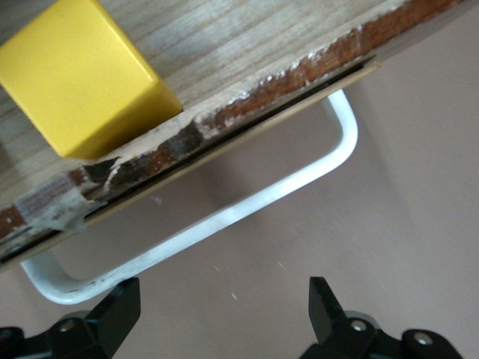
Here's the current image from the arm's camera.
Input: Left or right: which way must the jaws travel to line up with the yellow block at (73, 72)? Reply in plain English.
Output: The side of the gripper that the yellow block at (73, 72) is on is the left.
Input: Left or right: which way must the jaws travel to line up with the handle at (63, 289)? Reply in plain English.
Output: The side of the gripper that the handle at (63, 289) is on is the left.
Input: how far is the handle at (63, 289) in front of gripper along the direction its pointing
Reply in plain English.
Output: Measured along the approach axis, the fingertips are short of the handle at (63, 289) by 0.7 centimetres.
